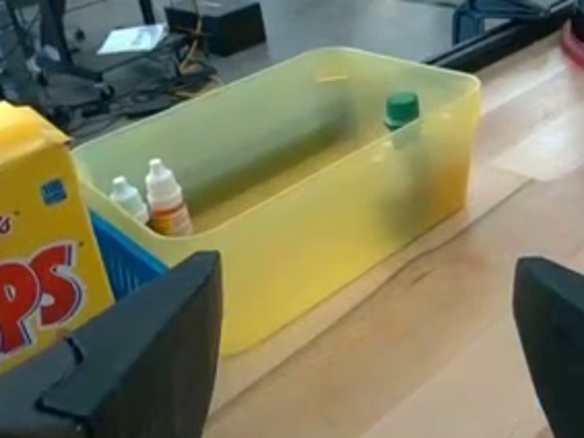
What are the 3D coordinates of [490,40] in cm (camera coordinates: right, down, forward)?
(16.0, -14.4, 52.4)

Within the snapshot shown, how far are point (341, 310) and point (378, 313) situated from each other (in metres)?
0.017

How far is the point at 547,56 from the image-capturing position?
1.707 feet

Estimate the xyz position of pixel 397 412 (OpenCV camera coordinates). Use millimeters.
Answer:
(39, 70, 250)

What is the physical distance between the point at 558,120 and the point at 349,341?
0.764 feet

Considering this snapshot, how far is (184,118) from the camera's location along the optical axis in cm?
36.7

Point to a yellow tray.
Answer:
(325, 160)

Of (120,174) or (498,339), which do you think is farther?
(120,174)

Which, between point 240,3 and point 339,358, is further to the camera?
point 240,3

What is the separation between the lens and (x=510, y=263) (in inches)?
12.29

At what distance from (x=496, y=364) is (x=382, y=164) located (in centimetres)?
9.7

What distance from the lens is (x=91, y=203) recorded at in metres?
0.296

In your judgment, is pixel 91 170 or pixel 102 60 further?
pixel 102 60

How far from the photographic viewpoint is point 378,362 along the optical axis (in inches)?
10.74

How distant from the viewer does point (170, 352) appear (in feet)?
0.268

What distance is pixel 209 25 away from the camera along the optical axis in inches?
127.90

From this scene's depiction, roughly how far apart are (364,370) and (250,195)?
157mm

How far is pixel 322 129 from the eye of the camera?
0.429 meters
